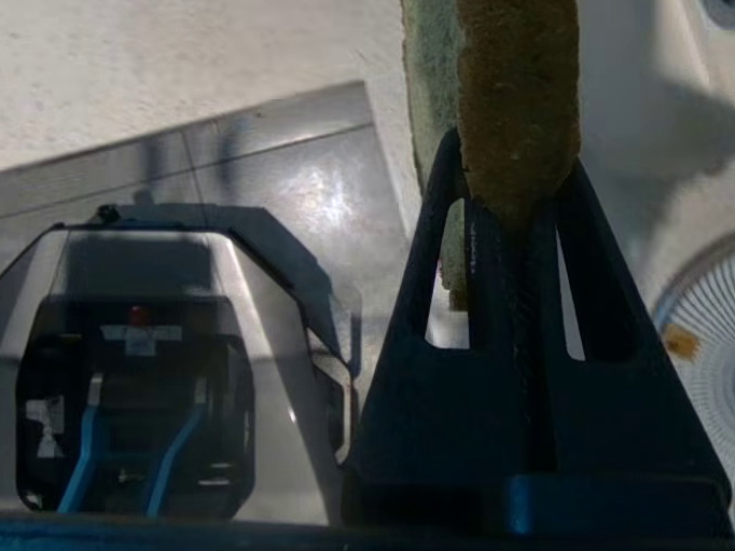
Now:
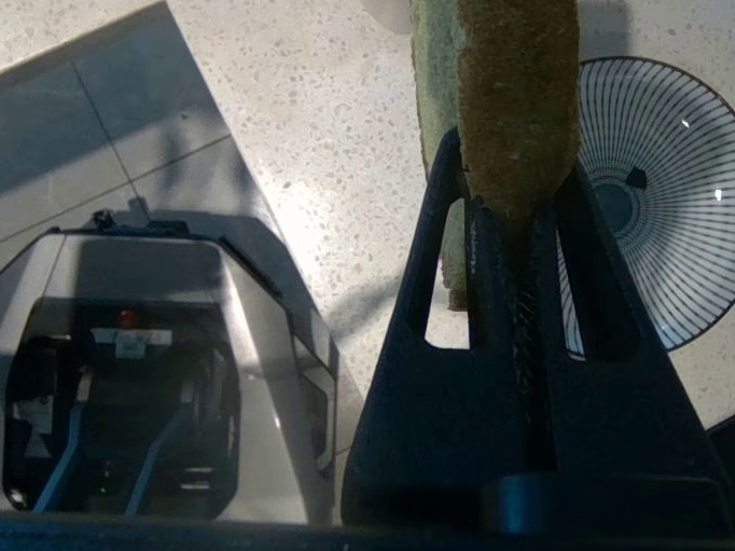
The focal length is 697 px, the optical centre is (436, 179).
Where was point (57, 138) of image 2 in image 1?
hidden
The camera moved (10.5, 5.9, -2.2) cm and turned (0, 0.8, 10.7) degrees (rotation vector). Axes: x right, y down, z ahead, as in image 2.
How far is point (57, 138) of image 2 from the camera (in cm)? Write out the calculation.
Match in image 1: hidden, so can't triangulate
Depth by eye ≈ 123.2 cm
